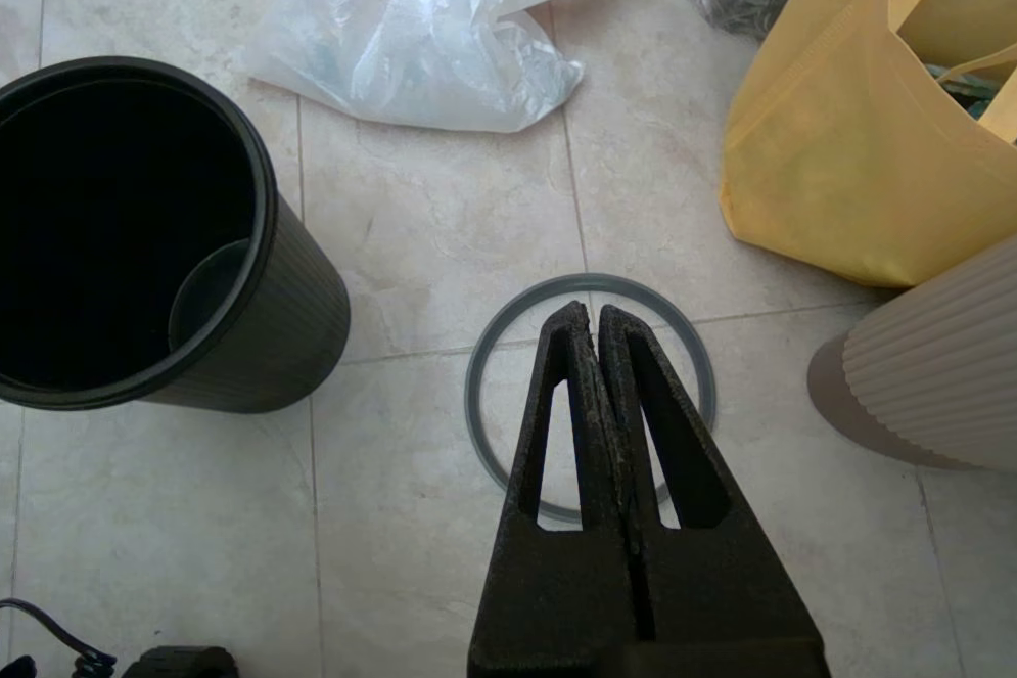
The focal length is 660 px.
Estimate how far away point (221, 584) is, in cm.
64.4
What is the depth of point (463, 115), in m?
0.70
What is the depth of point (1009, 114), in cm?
39.4
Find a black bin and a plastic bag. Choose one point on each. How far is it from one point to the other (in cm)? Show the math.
Black bin: pixel (121, 276), depth: about 62.9 cm
Plastic bag: pixel (425, 54), depth: about 66.5 cm
Difference in the image plane: about 36.9 cm
Depth difference = 66.5 - 62.9 = 3.6 cm
Distance = sqrt(difference in the image plane^2 + depth difference^2) = sqrt(36.9^2 + 3.6^2) = 37.1 cm
